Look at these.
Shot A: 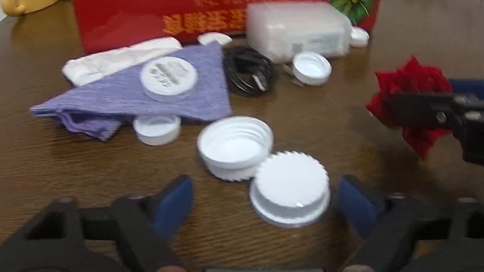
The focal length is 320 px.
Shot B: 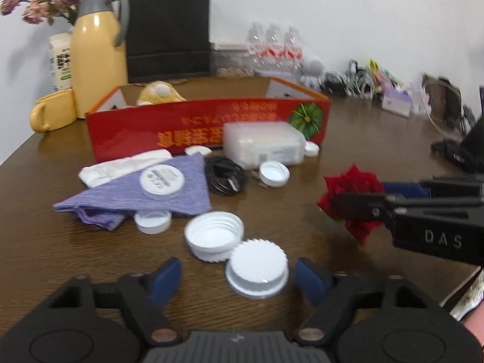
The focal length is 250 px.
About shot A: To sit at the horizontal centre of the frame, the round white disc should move right.
